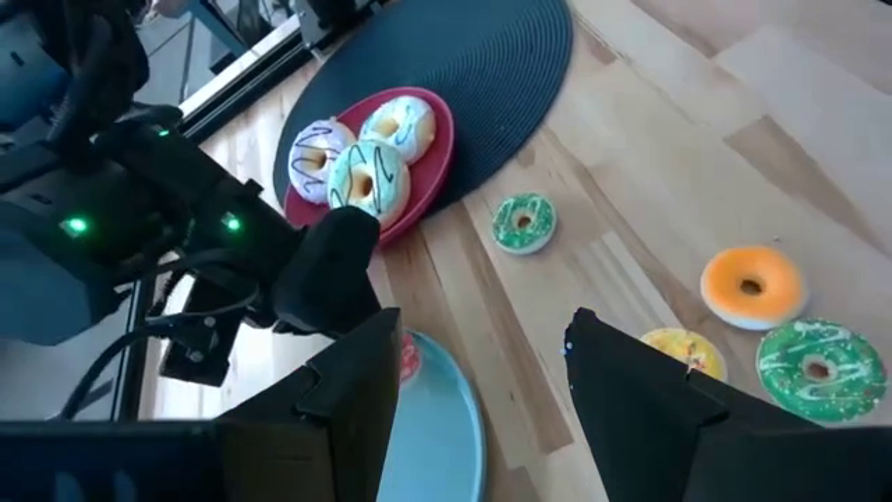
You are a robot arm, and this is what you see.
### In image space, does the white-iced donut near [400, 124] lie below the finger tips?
No.

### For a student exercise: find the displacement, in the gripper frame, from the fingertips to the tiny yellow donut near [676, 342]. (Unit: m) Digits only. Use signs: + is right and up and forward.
[0.115, -0.075, 0.121]

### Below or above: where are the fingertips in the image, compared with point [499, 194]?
Below.

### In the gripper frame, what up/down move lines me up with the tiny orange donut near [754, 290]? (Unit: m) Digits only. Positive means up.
-0.047

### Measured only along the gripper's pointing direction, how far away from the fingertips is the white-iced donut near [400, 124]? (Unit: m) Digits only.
0.356

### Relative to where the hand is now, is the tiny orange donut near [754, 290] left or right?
right

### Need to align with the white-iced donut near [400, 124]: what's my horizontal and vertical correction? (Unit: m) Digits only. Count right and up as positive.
[-0.058, 0.025]

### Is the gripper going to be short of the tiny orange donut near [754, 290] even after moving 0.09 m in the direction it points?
Yes.

